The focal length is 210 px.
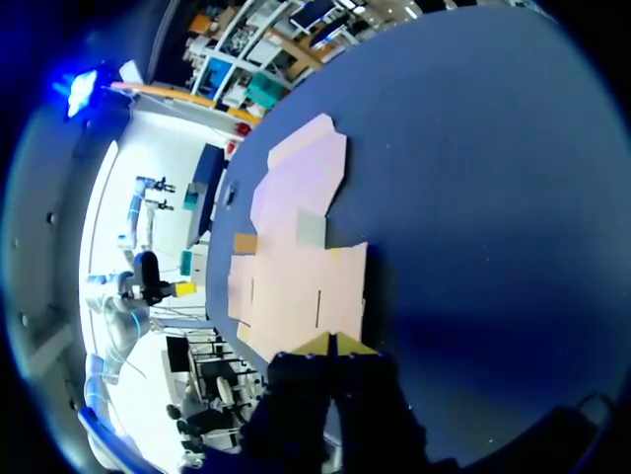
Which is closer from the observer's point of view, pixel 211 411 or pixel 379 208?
pixel 379 208

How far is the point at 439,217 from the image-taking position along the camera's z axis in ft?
0.486

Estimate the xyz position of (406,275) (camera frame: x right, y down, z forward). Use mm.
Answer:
(64, 18, 163)

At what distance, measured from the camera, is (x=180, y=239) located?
2.506m

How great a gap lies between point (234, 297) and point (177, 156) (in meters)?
3.417

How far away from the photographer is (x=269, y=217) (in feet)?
1.172

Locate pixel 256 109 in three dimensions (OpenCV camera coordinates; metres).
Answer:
(-1.125, -2.215, 2.454)

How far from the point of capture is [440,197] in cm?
14.9

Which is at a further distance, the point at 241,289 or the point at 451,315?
the point at 241,289

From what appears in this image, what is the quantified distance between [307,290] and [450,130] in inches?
9.38

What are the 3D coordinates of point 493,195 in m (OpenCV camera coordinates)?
(0.123, -0.044, 0.115)

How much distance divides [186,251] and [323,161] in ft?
9.371

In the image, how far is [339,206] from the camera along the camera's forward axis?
233 mm

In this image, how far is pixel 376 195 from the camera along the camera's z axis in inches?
7.79

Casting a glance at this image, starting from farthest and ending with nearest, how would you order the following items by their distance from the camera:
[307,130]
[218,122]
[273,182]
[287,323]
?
[218,122], [273,182], [307,130], [287,323]

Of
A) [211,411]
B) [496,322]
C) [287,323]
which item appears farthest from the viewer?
[211,411]

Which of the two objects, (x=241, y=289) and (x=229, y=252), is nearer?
(x=241, y=289)

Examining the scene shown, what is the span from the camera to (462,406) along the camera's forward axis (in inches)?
4.01

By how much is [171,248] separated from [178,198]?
764mm

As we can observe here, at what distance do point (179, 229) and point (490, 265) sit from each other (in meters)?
3.383

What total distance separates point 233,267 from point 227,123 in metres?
3.641

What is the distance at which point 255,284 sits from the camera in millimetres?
363

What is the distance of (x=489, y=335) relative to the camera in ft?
0.344
